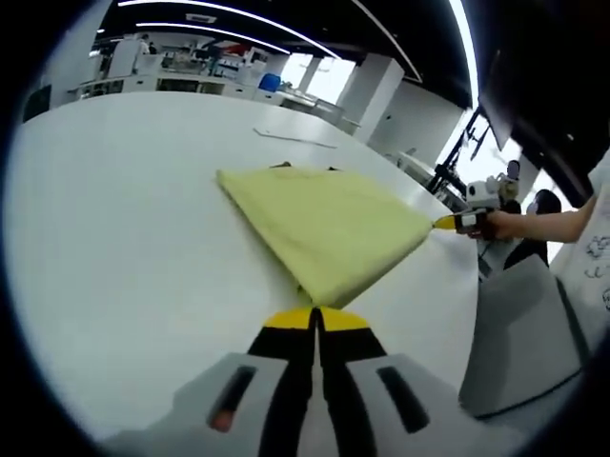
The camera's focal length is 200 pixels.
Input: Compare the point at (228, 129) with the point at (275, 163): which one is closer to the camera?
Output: The point at (275, 163).
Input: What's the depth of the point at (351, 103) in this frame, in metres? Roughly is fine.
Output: Its depth is about 4.07 metres.
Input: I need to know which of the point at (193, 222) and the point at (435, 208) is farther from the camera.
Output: The point at (435, 208) is deeper.
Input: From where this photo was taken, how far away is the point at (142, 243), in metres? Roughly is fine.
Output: 0.12 metres or so.
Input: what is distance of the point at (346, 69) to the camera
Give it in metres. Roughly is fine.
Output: About 4.67 metres.
